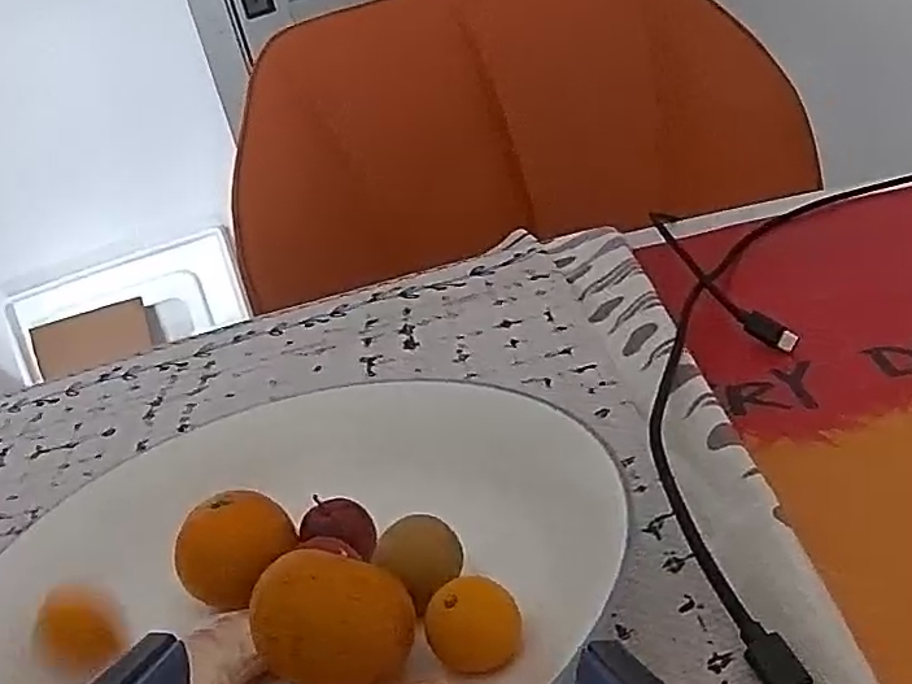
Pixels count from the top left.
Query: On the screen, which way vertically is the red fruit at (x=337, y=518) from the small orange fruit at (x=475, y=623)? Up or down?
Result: Up.
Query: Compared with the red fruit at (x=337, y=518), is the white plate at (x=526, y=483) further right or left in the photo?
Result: Right.
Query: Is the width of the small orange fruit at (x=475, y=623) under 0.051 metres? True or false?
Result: True.
